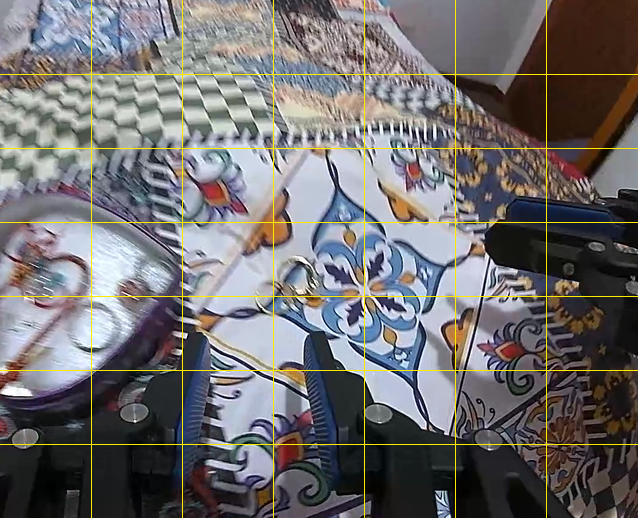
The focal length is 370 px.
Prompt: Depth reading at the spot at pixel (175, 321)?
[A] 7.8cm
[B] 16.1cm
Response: [B]

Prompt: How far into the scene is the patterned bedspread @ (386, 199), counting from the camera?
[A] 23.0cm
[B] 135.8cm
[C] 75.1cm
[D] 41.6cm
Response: [A]

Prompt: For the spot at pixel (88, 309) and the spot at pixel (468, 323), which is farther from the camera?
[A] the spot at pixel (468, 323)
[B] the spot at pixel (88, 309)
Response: [A]

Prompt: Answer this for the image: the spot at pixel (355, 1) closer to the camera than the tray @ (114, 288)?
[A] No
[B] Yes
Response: [A]

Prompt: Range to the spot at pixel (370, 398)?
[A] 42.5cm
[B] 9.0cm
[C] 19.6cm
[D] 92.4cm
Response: [B]

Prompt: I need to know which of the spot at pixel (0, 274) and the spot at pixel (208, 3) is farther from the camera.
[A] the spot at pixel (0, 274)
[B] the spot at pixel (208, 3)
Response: [B]

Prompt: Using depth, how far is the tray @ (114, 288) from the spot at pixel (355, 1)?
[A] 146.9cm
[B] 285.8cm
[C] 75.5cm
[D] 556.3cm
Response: [C]

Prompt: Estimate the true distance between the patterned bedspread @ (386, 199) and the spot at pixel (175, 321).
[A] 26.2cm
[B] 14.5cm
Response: [B]

